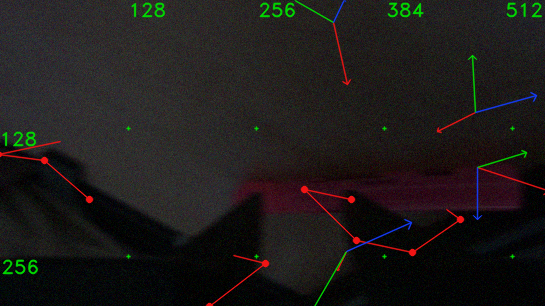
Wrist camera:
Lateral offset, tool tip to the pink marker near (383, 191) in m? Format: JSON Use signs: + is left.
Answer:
{"left_m": -0.037}
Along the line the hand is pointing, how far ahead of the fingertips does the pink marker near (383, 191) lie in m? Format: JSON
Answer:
{"result_m": 0.010}
